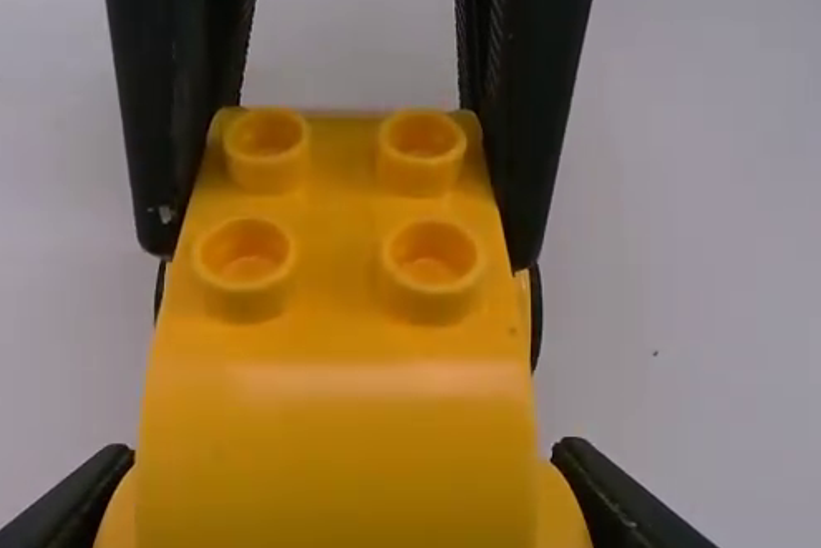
the yellow block seen at (337, 477) distance (gripper tips) (centimeters): 4
